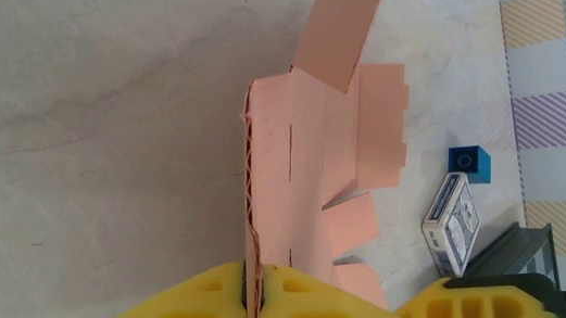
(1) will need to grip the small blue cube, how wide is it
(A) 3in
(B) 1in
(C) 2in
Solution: (C) 2in
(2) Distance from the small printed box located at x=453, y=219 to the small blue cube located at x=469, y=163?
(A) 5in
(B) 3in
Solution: (B) 3in
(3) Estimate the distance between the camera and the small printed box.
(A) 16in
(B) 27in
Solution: (A) 16in
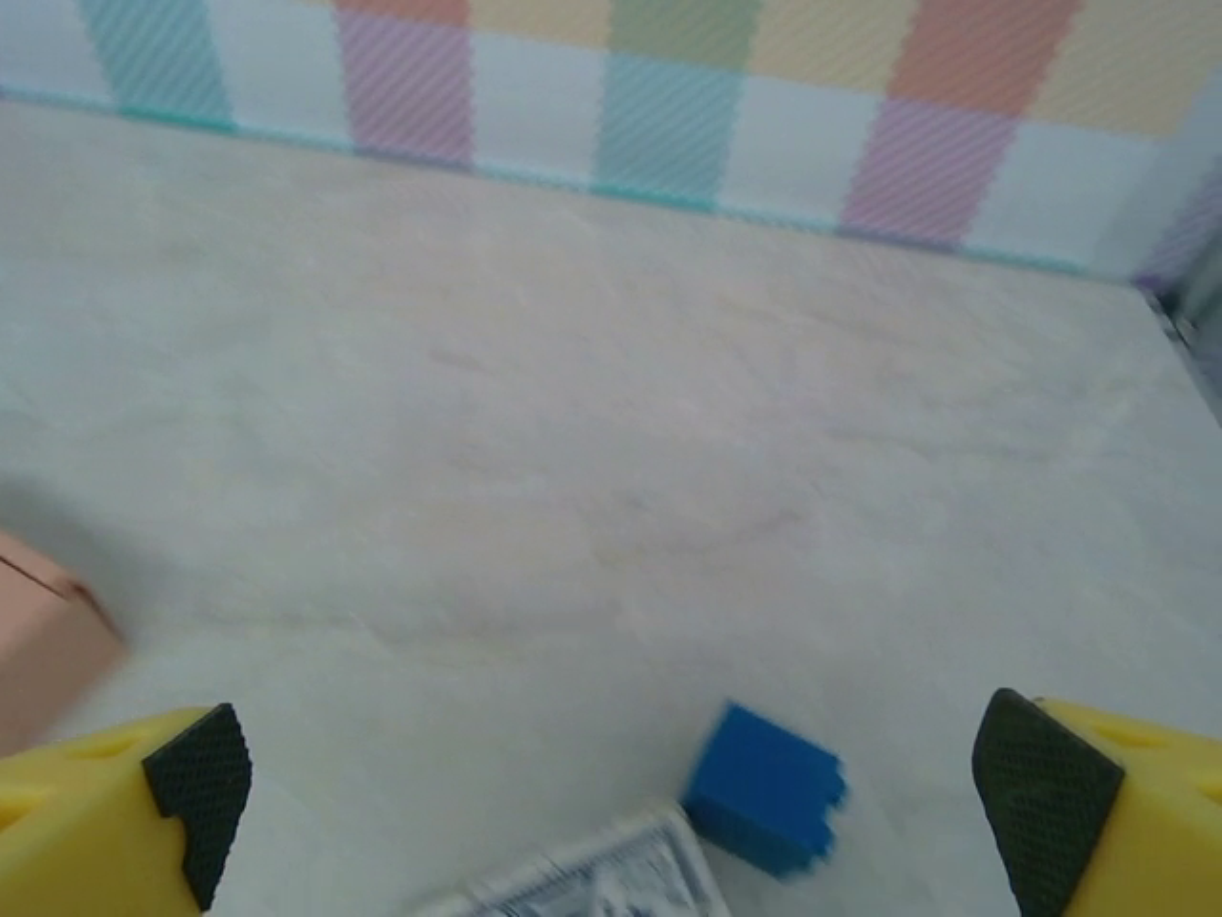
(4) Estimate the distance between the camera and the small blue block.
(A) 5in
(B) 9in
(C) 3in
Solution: (B) 9in
